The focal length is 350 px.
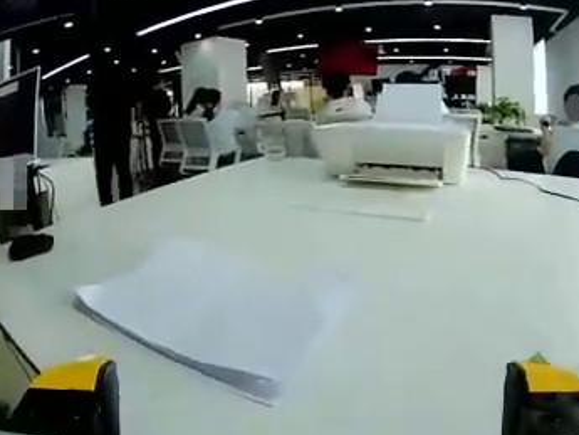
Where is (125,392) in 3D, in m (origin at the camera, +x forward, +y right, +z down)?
(0.244, -0.138, 0.145)

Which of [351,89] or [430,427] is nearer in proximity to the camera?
[430,427]

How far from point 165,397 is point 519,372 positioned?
0.253 metres

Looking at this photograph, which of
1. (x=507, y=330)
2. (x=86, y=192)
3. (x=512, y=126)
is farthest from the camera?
(x=512, y=126)

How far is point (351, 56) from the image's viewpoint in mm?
3124

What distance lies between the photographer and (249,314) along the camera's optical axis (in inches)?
14.01

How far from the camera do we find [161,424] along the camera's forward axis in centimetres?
21.5

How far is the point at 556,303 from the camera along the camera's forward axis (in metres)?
0.307

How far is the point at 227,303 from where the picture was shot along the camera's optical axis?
1.248 ft

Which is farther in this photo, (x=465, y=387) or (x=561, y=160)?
(x=561, y=160)

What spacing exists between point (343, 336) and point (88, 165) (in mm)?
2188

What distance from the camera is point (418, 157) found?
89.5 centimetres

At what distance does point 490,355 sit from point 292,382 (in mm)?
174

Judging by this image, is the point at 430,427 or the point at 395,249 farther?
the point at 395,249

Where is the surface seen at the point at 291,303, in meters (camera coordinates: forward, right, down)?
(0.378, 0.001, 0.093)

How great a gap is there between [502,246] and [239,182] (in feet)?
2.398

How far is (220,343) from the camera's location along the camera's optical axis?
0.308 meters

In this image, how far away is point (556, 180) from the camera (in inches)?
33.88

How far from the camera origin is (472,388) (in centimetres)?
22.5

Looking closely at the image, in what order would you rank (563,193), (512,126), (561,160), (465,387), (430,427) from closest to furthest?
(430,427) < (465,387) < (563,193) < (561,160) < (512,126)

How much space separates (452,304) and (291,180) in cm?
70.0

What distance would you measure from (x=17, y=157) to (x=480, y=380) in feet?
3.404

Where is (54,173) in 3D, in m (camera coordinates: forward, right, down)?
(1.781, -1.423, -0.250)
